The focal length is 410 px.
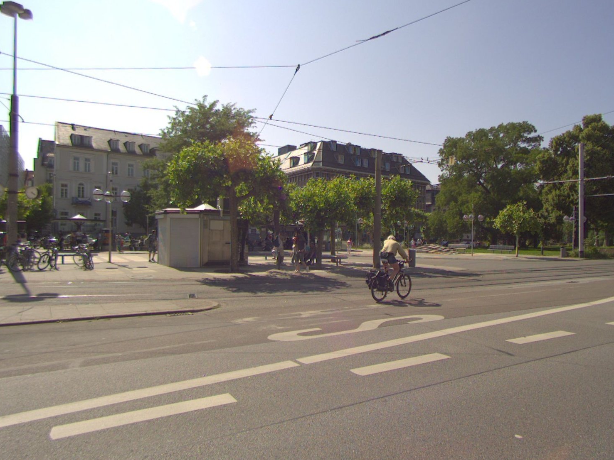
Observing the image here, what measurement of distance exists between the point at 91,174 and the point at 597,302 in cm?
6607

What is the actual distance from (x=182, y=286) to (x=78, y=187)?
5659 cm

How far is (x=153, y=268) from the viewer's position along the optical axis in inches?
751

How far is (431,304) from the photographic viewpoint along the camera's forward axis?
10.0m

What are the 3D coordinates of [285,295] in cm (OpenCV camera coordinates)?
(-65, 187, 1219)

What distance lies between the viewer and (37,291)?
11.9m

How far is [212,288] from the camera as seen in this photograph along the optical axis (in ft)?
43.8

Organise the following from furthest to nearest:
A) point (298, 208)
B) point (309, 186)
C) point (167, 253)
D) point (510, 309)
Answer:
point (309, 186)
point (298, 208)
point (167, 253)
point (510, 309)

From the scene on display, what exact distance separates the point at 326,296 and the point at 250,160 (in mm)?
8261

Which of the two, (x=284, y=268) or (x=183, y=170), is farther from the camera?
(x=284, y=268)

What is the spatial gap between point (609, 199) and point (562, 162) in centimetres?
655

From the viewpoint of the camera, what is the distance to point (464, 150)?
214 ft

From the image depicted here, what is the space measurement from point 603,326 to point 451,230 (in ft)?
210

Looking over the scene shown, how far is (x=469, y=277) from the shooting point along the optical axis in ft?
56.6

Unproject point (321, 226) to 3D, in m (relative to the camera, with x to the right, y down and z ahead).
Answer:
(0.72, -0.17, 20.86)

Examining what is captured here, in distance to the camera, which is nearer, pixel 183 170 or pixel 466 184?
pixel 183 170

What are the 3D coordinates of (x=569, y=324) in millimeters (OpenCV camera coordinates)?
(4847, 1672, 7592)

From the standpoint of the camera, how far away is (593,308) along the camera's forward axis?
9415 mm

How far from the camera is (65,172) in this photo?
59.8m

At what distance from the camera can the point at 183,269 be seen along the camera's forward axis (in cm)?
1868

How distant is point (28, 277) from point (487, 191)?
6285 cm

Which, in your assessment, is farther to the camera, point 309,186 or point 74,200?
point 74,200

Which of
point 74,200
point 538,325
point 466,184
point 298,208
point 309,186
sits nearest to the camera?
point 538,325
